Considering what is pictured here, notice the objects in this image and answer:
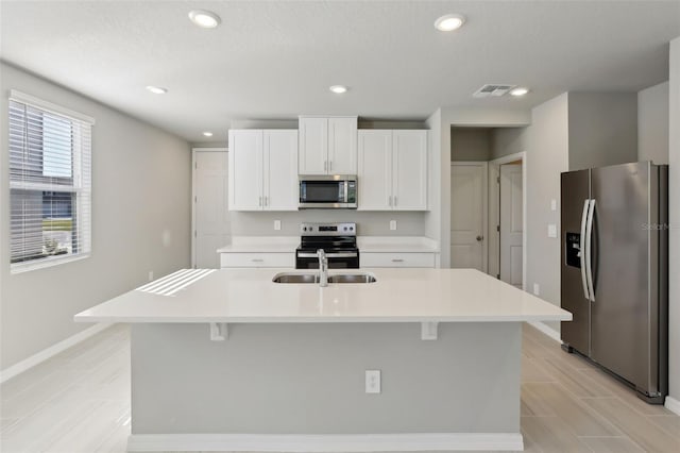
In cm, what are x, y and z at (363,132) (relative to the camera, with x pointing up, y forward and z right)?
(109, 433, 28)

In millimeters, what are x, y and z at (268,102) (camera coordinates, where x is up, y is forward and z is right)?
(1250, 3785, -724)

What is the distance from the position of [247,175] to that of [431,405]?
322 centimetres

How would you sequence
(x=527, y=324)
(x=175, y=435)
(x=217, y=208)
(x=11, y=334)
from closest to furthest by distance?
(x=175, y=435) < (x=11, y=334) < (x=527, y=324) < (x=217, y=208)

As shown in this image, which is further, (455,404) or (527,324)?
(527,324)

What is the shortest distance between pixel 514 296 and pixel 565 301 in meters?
1.85

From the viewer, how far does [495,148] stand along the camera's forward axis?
502 centimetres

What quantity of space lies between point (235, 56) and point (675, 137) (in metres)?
2.96

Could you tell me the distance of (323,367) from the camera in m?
2.02

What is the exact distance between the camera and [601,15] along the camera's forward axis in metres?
2.11

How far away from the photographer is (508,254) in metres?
5.22

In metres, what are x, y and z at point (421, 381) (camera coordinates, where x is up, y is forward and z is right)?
(-0.83, 2.02, 0.44)

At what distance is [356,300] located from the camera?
72.4 inches

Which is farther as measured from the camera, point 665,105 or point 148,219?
point 148,219

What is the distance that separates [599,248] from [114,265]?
4.64 meters

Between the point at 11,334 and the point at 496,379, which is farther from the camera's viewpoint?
the point at 11,334

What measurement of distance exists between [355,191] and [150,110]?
2412 millimetres

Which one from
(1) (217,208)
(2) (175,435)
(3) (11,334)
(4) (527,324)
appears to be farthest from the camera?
(1) (217,208)

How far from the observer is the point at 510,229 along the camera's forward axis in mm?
5203

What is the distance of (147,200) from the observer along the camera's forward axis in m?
4.79

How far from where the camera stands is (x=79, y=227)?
11.8 ft

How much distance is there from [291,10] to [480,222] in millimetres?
4076

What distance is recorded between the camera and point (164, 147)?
17.1 feet
